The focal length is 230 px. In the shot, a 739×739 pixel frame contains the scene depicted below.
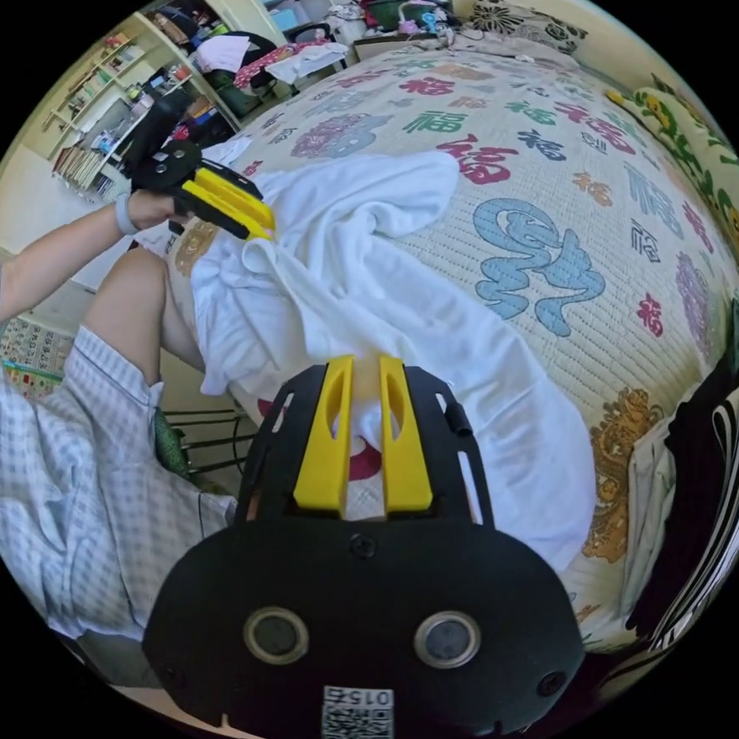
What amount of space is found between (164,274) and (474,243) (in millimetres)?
596

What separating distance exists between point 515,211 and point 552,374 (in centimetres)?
18.8

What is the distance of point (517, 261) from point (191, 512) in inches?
18.65

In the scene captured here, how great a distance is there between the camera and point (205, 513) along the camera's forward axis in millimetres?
229

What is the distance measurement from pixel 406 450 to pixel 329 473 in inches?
0.99

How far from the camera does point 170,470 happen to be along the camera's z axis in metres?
0.27

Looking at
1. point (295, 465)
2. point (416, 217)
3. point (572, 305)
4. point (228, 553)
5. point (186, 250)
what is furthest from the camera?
point (186, 250)

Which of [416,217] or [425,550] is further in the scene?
[416,217]

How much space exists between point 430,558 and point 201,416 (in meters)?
0.96

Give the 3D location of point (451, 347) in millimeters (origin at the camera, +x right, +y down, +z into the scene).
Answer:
(66, -18, 183)

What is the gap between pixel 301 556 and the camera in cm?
4.2

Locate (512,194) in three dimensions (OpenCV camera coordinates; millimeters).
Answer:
(176, -210, 207)

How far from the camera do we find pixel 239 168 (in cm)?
37.2

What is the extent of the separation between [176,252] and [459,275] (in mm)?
556

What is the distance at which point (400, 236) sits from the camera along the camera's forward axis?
23.4 cm

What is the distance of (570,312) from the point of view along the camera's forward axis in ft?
0.58

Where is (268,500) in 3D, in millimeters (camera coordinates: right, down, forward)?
(-29, 38, 58)

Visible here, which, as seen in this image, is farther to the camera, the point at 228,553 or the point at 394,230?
the point at 394,230

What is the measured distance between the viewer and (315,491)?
6.2 cm

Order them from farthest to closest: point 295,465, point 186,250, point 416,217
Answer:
point 186,250
point 416,217
point 295,465

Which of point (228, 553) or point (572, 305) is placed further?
point (572, 305)

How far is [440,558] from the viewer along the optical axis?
0.04 meters

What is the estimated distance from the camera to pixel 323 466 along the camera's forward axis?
68 millimetres
